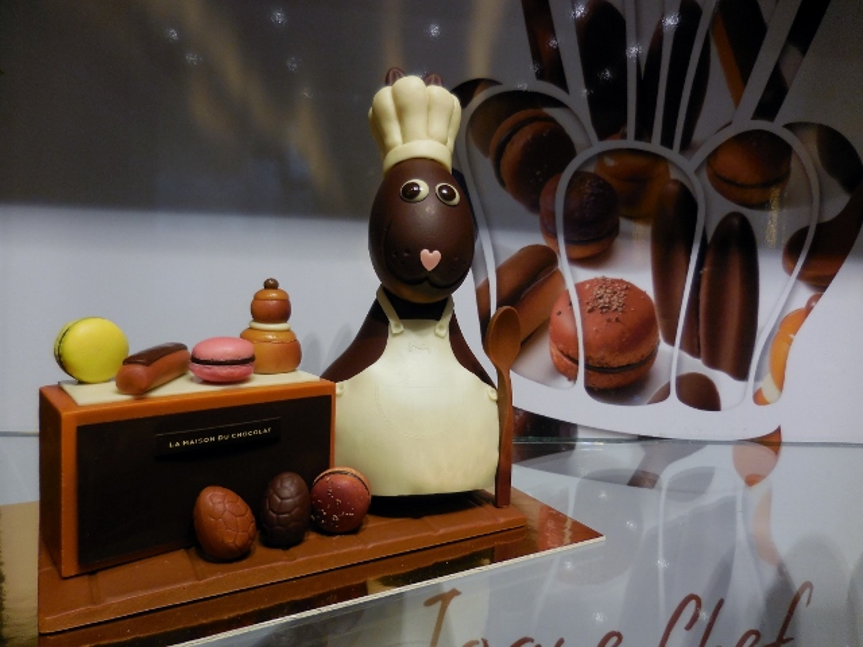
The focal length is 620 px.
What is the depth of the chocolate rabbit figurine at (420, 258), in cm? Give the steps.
Edges: (417, 76), (414, 496)
Real span ≈ 32.5 cm
Span in the image = √((417 - 414)² + (496 - 76)²) = 420 px
Distance from the camera = focal length × real span / span in the image = 620 × 32.5 / 420 = 48.0 cm
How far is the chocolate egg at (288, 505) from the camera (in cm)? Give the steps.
Edges: (285, 472), (285, 549)
Real span ≈ 4.8 cm
Span in the image = 549 - 472 = 77 px
Distance from the camera = focal length × real span / span in the image = 620 × 4.8 / 77 = 38.6 cm
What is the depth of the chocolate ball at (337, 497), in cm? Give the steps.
Edges: (339, 467), (339, 534)
Real span ≈ 4.5 cm
Span in the image = 534 - 467 = 67 px
Distance from the camera = focal length × real span / span in the image = 620 × 4.5 / 67 = 41.6 cm
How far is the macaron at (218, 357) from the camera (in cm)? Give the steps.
Edges: (190, 359), (255, 359)
Real span ≈ 4.4 cm
Span in the image = 255 - 190 = 65 px
Distance from the camera = focal length × real span / span in the image = 620 × 4.4 / 65 = 42.0 cm
